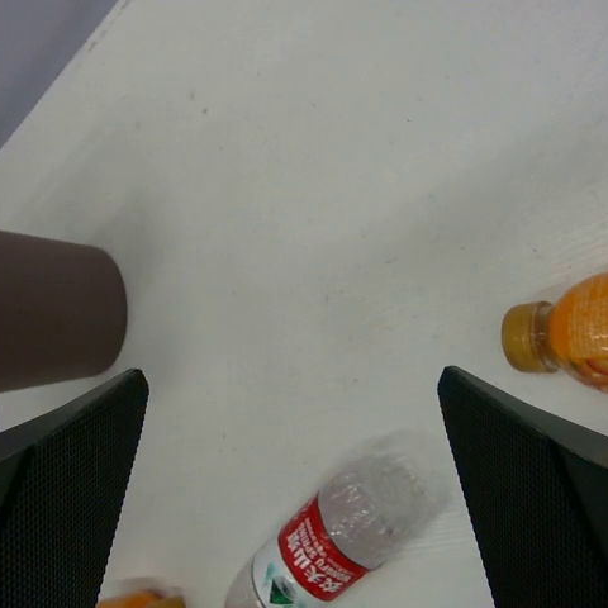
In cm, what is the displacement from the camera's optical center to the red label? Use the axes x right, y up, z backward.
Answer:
1.5, -16.7, -32.5
